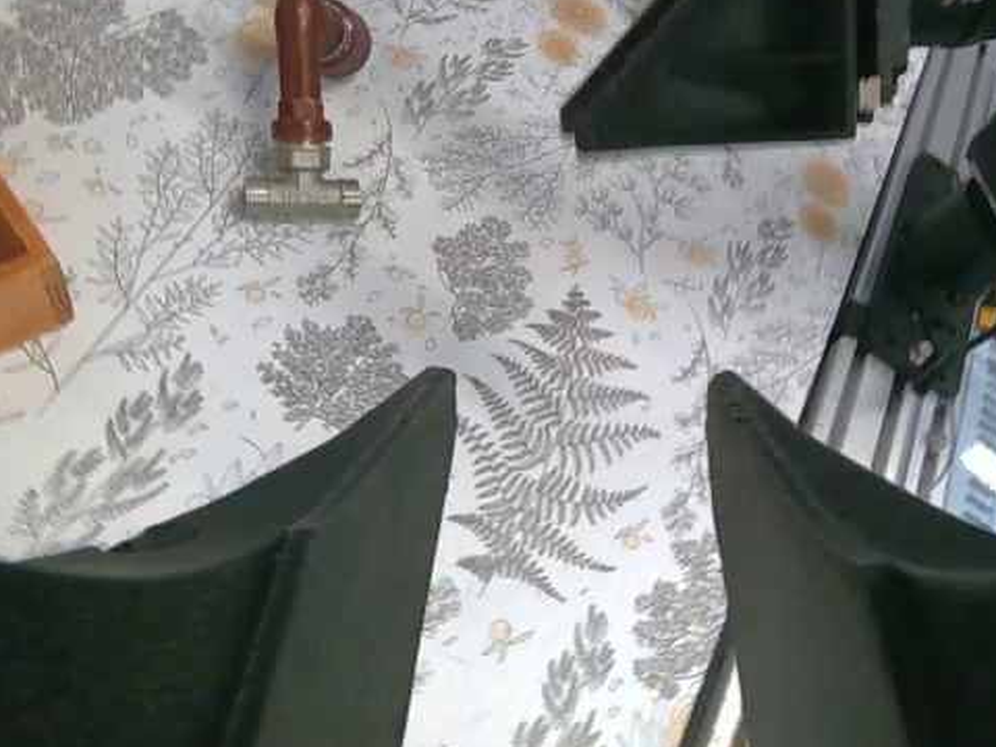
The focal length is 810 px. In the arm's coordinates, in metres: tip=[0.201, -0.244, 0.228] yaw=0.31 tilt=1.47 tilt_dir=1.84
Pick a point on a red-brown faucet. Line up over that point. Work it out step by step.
Red-brown faucet: pixel (322, 34)
Going straight down, the gripper lands at: (377, 611)
Error right in the picture ≈ -0.072 m
Error up in the picture ≈ 0.243 m
Picture right, in the arm's axes = (cos(yaw), sin(yaw)) = (cos(0.31), sin(0.31)) = (0.952, 0.305)
Picture up, in the arm's axes = (-sin(yaw), cos(yaw)) = (-0.305, 0.952)
Move = error right · picture right + error up · picture up = -0.072 · (0.952, 0.305) + 0.243 · (-0.305, 0.952) = (-0.143, 0.209) m
Goal = tip + move = (0.201, -0.244) + (-0.143, 0.209) = (0.058, -0.035) m
Length of the move = √((-0.143)² + 0.209²) = 0.253 m
Lined up already (within 0.02 m)? 0.253 ≥ 0.02, so no
